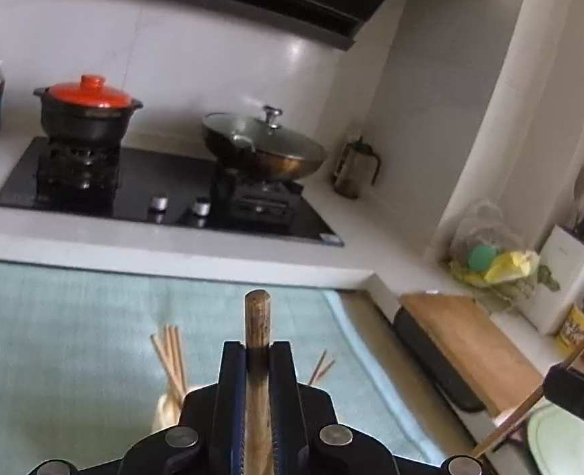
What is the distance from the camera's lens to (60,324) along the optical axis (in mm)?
533

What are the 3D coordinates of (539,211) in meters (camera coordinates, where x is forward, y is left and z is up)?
(0.953, -0.649, 0.071)

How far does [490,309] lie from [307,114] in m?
0.805

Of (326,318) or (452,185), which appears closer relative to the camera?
(326,318)

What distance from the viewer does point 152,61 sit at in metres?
1.048

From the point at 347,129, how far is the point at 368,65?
23.2cm

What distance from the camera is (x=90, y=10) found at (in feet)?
2.972

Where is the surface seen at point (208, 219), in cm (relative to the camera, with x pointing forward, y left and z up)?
(86.2, 17.4, 3.8)

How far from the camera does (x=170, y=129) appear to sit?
1168 millimetres

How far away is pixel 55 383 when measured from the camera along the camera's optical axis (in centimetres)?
44.6

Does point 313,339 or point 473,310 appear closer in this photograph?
point 313,339

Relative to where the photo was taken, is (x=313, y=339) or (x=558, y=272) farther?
(x=558, y=272)

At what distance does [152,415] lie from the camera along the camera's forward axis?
1.538ft

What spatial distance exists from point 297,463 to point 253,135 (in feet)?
2.924

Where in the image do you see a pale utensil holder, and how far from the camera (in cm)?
(164, 411), 34.7 cm

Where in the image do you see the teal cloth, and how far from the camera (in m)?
(20,375), 0.431 m

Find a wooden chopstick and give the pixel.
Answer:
[257, 320]

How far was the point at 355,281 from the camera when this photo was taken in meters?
0.893

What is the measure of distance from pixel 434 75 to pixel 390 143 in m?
0.259

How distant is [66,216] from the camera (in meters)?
0.684
